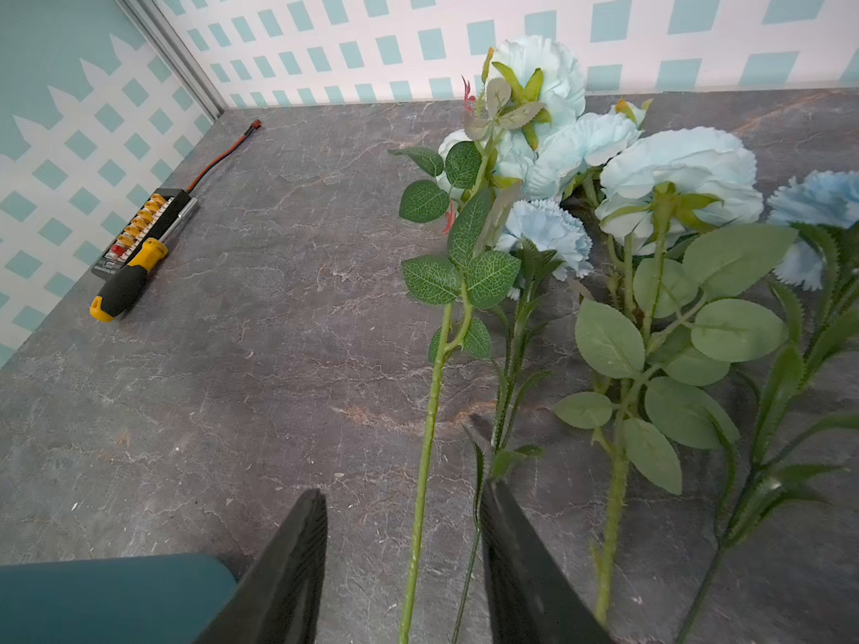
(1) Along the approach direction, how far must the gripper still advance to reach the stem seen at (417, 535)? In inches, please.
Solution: 2.2 inches more.
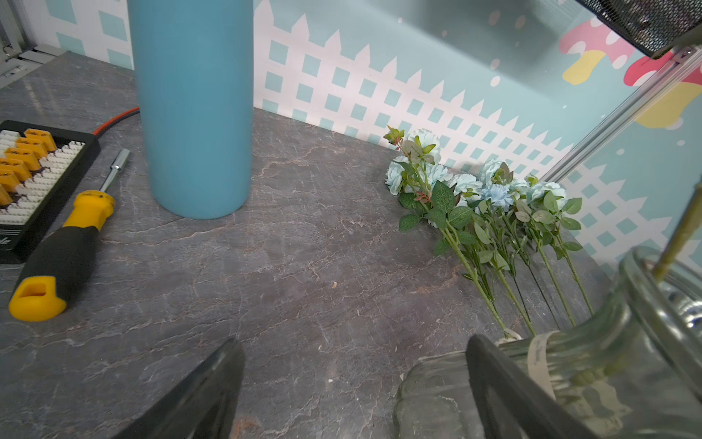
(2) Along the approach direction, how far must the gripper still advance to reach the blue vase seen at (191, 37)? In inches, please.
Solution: 5.1 inches more.
